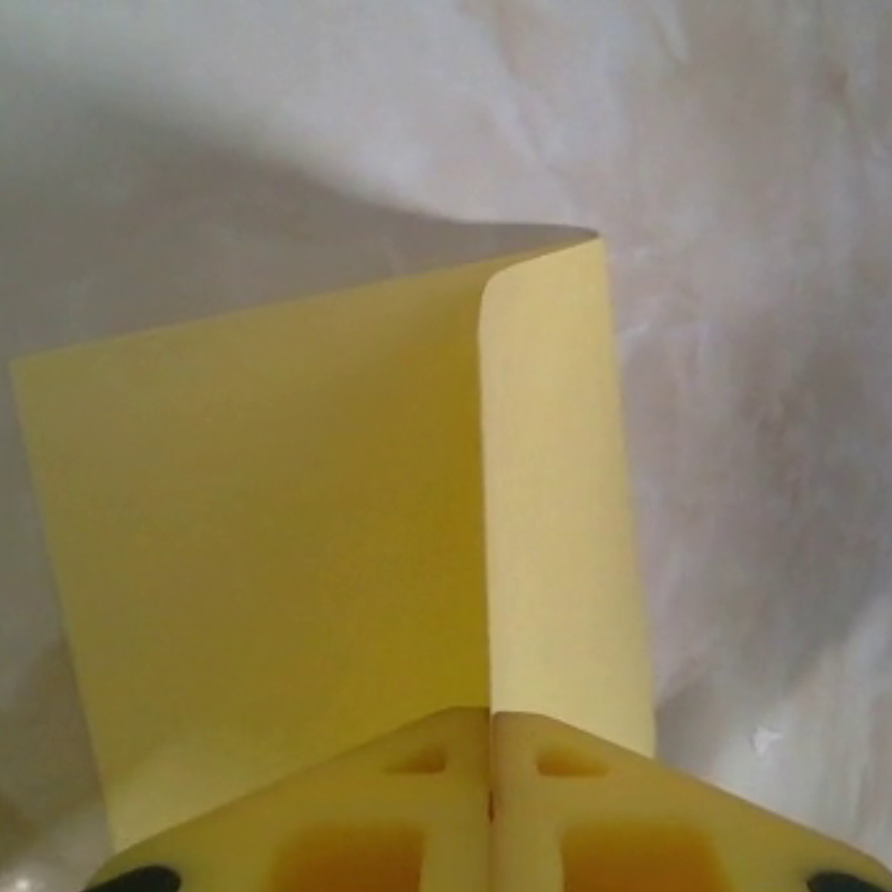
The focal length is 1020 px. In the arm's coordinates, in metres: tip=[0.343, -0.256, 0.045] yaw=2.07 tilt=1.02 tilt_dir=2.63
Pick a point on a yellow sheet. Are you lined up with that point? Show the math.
Yellow sheet: pixel (336, 516)
Where the gripper would land if lowered vertically: (287, 711)
Gap right in the image ~ 0.007 m
Gap up in the image ~ 0.020 m
Image right, in the arm's axes = (cos(yaw), sin(yaw)) = (cos(2.07), sin(2.07)) = (-0.479, 0.878)
Image up, in the arm's axes = (-sin(yaw), cos(yaw)) = (-0.878, -0.479)
Move = gap right * image right + gap up * image up = 0.007 * (-0.479, 0.878) + 0.020 * (-0.878, -0.479) = (-0.021, -0.003) m
Goal = tip + move = (0.343, -0.256) + (-0.021, -0.003) = (0.322, -0.259) m
Distance to move = sqrt((-0.021)**2 + (-0.003)**2) = 0.021 m
Lined up (within 0.02 m)? 0.021 >= 0.02, so no
